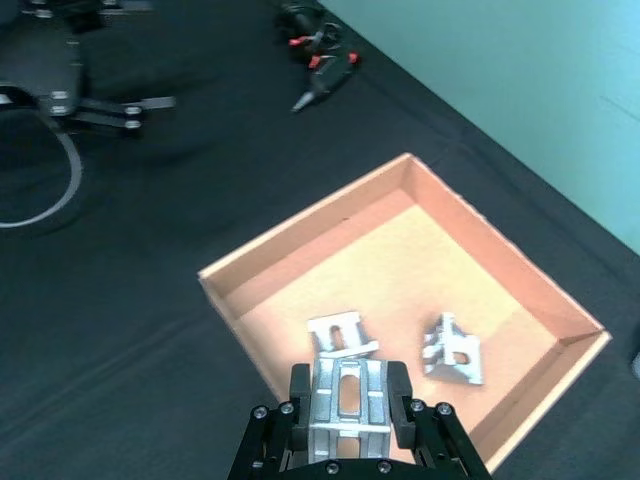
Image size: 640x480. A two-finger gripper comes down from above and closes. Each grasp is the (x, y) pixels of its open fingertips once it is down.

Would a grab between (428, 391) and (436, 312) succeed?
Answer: Yes

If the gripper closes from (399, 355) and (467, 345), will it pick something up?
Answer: Yes

